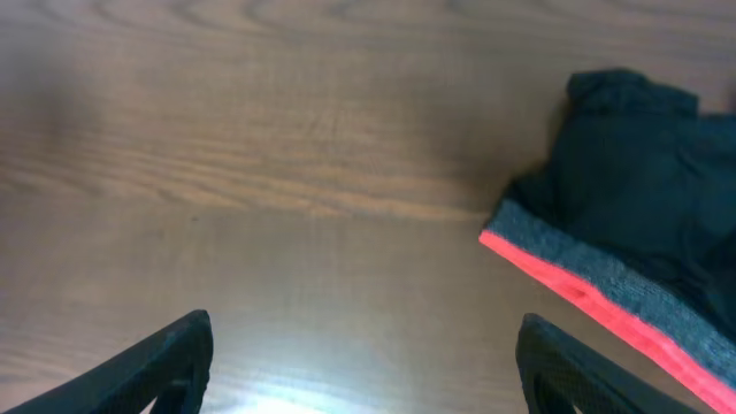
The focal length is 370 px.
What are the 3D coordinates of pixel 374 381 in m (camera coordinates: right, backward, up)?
(0.009, -0.328, -0.155)

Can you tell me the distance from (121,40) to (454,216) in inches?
17.55

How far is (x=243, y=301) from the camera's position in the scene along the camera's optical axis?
355mm

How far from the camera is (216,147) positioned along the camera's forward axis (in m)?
0.400

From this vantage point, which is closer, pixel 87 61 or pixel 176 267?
pixel 176 267

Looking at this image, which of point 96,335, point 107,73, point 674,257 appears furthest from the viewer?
point 107,73

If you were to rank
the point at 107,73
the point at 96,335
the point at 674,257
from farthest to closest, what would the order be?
the point at 107,73
the point at 96,335
the point at 674,257

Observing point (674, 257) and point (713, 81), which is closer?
point (674, 257)

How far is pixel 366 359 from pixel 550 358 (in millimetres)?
278

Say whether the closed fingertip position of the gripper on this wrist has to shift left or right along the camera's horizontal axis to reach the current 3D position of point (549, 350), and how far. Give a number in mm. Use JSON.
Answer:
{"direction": "right", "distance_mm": 40}

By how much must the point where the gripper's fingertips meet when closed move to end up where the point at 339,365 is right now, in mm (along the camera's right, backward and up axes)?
(-22, -239, -109)

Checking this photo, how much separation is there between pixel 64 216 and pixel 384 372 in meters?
0.369

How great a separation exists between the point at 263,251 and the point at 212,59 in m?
0.237

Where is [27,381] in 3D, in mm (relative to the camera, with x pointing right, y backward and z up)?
(-321, -353, -168)

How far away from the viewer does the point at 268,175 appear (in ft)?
1.270

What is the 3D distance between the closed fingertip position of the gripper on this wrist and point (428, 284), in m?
0.260

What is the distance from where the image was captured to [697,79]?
0.374 m

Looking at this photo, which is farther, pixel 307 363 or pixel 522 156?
pixel 522 156

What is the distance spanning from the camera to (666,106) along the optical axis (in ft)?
1.075

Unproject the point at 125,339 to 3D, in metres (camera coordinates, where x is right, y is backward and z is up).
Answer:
(-0.229, -0.355, -0.130)

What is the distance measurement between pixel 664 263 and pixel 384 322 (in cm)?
25.0

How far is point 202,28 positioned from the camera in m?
0.443

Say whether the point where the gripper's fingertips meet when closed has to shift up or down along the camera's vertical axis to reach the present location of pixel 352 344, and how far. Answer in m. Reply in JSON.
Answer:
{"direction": "down", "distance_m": 0.091}

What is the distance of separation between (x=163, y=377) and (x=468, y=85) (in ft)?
1.278

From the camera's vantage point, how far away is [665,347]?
305mm

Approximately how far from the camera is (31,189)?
406 millimetres

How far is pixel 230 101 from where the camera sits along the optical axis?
414 millimetres
